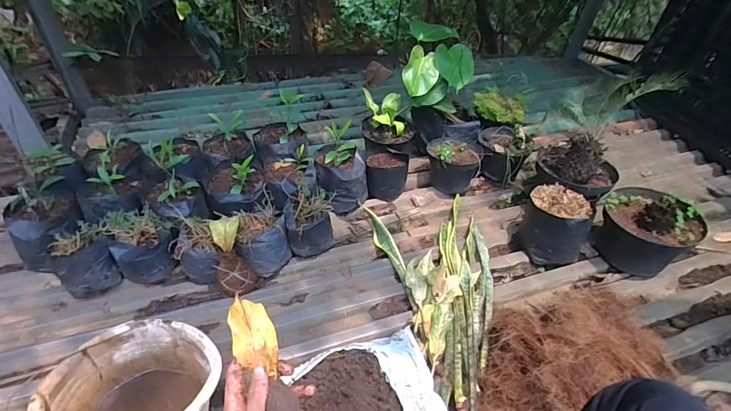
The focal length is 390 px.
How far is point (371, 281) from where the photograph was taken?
963 millimetres

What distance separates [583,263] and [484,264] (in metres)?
0.27

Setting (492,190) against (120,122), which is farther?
(120,122)

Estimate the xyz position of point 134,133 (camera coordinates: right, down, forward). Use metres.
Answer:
(-0.815, -0.255, 1.386)

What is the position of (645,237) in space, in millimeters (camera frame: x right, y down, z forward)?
(653, 74, 916)

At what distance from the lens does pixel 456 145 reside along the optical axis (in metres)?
1.22

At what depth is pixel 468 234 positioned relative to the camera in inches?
41.87

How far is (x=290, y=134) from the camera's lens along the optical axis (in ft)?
3.74

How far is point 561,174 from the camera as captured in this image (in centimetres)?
109.7

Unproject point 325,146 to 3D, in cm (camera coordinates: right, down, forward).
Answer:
(-11.9, -17.6, 116.4)

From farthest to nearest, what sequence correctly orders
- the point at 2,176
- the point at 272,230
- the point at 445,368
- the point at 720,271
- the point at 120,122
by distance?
the point at 120,122 → the point at 2,176 → the point at 720,271 → the point at 272,230 → the point at 445,368

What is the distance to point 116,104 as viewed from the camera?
1536 mm

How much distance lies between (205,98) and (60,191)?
78.3 centimetres

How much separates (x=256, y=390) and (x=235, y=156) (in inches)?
30.98

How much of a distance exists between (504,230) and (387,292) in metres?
0.41

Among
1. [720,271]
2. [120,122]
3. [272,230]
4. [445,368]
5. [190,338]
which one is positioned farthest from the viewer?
[120,122]

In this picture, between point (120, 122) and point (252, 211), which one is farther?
point (120, 122)

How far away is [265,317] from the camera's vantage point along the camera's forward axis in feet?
1.54

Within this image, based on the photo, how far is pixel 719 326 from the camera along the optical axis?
0.88m

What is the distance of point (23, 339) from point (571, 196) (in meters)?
1.28

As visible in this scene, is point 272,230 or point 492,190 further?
point 492,190

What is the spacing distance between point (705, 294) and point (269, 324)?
1098 mm

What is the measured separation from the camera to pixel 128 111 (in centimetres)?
150.5
